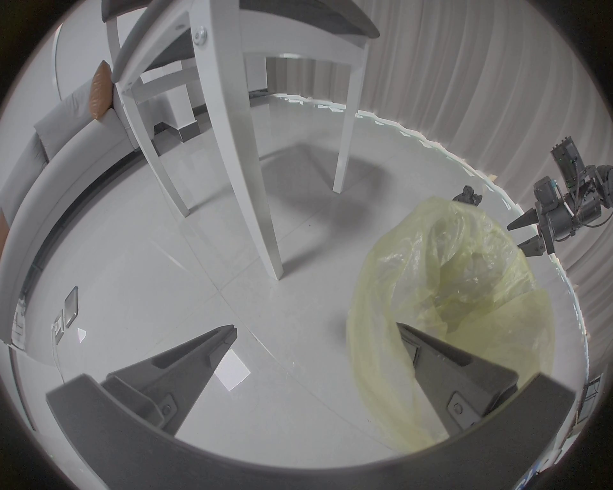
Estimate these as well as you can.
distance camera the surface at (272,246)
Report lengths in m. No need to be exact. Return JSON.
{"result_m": 0.25}
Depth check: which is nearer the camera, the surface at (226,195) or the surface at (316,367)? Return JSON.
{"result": "surface at (316,367)"}
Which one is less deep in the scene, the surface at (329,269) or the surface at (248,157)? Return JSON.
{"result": "surface at (248,157)"}
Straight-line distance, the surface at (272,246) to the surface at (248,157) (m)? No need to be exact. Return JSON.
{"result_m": 0.15}
